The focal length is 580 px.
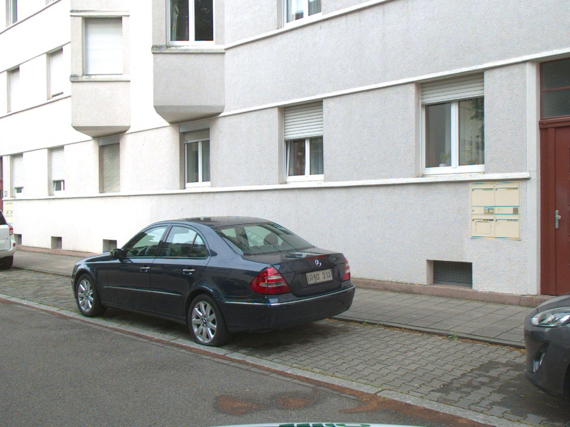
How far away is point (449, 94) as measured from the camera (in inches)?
364

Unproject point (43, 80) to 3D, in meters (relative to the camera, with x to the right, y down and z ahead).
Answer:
(-8.32, -4.37, 19.98)

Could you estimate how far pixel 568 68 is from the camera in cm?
921

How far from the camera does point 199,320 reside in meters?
6.99

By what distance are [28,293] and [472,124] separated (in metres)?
8.88

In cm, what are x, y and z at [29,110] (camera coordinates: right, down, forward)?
(-893, -344, 2019)

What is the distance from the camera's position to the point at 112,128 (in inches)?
615

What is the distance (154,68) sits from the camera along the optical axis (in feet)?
42.1

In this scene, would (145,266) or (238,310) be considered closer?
(238,310)

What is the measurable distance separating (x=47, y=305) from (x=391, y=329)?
5923mm

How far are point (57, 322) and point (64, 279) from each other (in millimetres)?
5346

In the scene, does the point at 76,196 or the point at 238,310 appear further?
the point at 76,196

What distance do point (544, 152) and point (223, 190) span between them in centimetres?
692

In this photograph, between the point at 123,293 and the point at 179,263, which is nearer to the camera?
the point at 179,263

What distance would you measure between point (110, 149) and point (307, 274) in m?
11.7

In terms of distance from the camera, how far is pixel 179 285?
283 inches

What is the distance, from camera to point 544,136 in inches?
324

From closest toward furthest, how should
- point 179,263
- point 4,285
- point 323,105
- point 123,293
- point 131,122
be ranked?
point 179,263 → point 123,293 → point 323,105 → point 4,285 → point 131,122

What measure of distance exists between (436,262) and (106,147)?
10932 millimetres

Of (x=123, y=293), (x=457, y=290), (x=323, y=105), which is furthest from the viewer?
(x=323, y=105)

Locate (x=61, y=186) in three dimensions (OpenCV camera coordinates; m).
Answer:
(-7.49, -0.85, 19.44)

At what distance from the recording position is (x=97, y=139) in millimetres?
16800

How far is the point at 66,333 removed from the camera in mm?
7704
